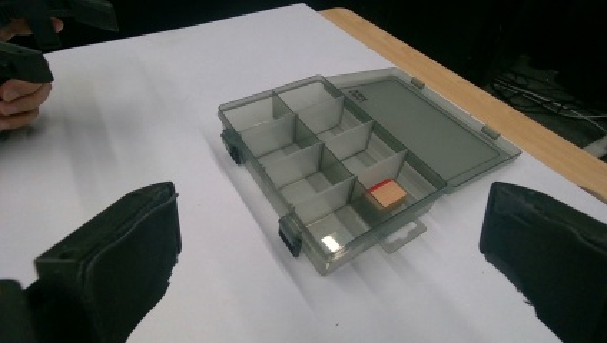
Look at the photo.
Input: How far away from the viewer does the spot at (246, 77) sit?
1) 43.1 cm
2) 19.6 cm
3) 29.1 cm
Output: 1
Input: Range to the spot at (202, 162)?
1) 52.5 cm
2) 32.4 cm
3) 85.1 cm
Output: 2
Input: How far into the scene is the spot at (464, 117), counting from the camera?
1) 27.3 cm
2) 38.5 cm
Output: 2
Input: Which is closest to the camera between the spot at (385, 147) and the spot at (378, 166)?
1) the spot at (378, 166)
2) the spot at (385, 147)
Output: 1
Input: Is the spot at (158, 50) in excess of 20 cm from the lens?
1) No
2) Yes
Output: 2
